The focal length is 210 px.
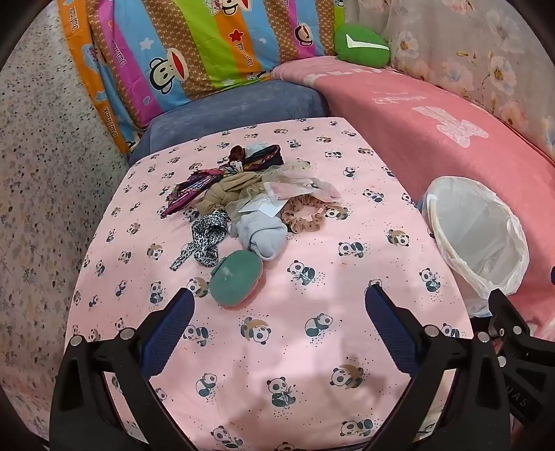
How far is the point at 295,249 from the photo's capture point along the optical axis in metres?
0.290

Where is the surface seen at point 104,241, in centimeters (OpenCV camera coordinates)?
(-37.8, 3.6, 35.2)

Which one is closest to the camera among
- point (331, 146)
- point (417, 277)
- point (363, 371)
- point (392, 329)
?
point (392, 329)

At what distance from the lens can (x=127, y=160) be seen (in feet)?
2.681

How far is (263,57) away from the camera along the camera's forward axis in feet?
2.840

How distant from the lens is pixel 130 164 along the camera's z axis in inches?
33.26

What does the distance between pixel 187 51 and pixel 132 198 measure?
0.760 m

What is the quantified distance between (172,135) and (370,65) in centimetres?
116.2

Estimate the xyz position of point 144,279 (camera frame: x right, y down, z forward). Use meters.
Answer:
(-0.214, 0.086, 0.285)

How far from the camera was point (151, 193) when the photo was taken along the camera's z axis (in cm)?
42.6

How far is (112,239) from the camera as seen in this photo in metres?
0.354

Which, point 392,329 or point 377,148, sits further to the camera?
point 377,148

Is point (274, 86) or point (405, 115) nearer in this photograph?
point (405, 115)

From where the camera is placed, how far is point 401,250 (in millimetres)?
263

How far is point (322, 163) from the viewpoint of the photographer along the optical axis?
40.5cm

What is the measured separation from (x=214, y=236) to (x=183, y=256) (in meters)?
0.060

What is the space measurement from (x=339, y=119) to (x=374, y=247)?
43.0cm
